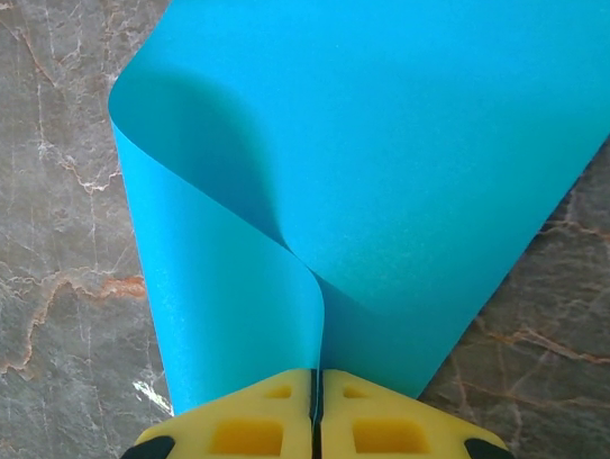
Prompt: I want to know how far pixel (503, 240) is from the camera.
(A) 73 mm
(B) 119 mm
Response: A

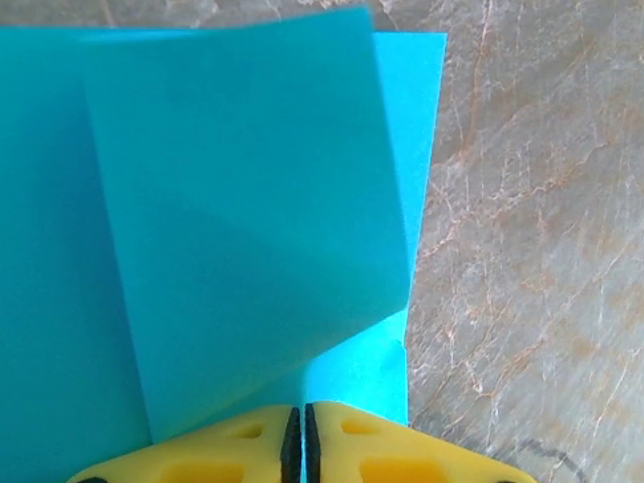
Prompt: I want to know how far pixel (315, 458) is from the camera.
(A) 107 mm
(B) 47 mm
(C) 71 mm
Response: C

